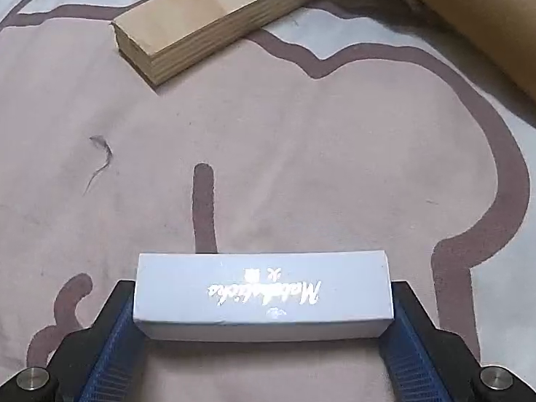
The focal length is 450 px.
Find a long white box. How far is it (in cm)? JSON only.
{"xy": [261, 295], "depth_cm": 10.4}
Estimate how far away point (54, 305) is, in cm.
12.2
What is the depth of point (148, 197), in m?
0.144
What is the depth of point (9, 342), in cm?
11.4
